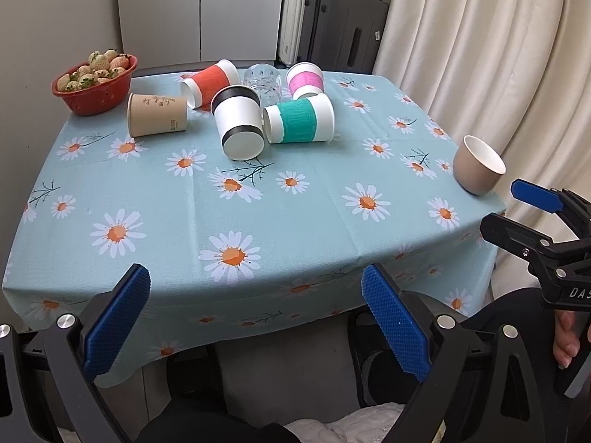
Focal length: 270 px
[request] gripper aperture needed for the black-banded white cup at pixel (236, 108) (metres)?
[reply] 0.060
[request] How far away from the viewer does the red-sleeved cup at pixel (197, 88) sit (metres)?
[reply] 0.410
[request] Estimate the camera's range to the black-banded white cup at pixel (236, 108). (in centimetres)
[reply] 33.9
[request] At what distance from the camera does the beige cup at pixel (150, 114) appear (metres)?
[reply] 0.346
